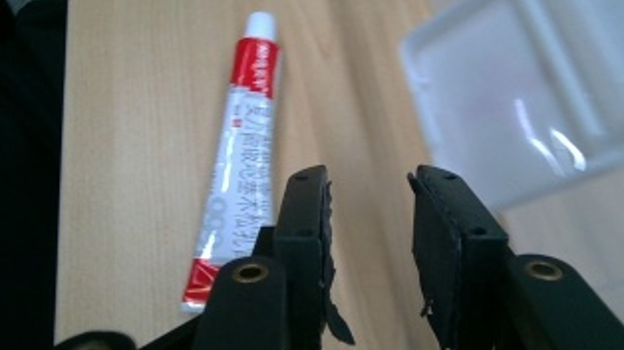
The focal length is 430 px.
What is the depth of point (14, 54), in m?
0.249
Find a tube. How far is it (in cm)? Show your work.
Pixel: (239, 160)
Endpoints: (214, 159), (271, 171)
Size in the image = √((271 - 214)² + (171 - 159)²) = 58 px
Real size ≈ 2.3 cm
Depth = focal length × real size / size in the image = 430 × 2.3 / 58 = 17.1 cm
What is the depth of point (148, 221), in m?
0.178
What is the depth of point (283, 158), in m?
0.192
